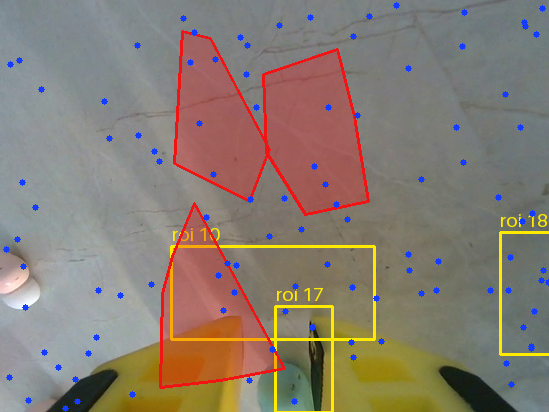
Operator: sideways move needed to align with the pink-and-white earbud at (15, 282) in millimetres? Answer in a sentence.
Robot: The lateral offset of the pink-and-white earbud at (15, 282) from the gripper fingertips is 101 mm left.
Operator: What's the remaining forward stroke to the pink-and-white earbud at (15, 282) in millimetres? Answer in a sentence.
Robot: Along the tool axis, the pink-and-white earbud at (15, 282) sits beyond the tool tip by 36 mm.
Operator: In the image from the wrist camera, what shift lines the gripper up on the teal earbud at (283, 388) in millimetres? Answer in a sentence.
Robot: The lateral and vertical move bringing the gripper in line with the teal earbud at (283, 388) is 2 mm right and 12 mm down.
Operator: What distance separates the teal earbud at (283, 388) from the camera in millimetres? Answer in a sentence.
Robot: The depth at the teal earbud at (283, 388) is 91 mm.
